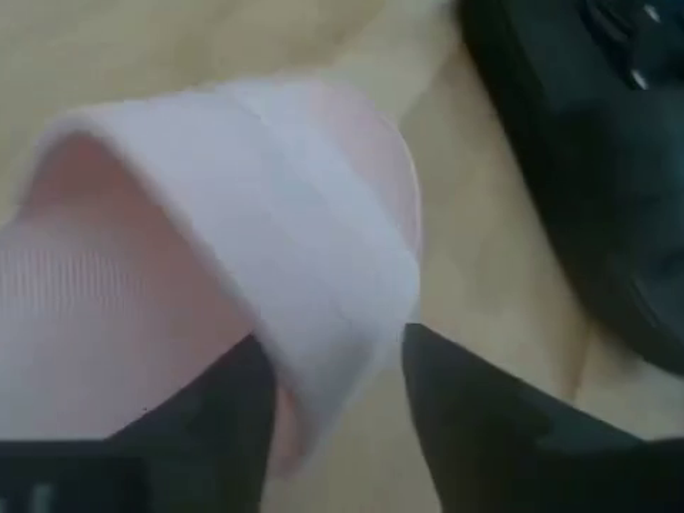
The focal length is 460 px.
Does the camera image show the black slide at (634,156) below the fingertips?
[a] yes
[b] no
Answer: [b]
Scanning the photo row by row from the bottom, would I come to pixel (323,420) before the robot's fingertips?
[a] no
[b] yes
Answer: [b]
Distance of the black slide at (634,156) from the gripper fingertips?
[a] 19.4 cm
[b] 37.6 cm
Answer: [a]
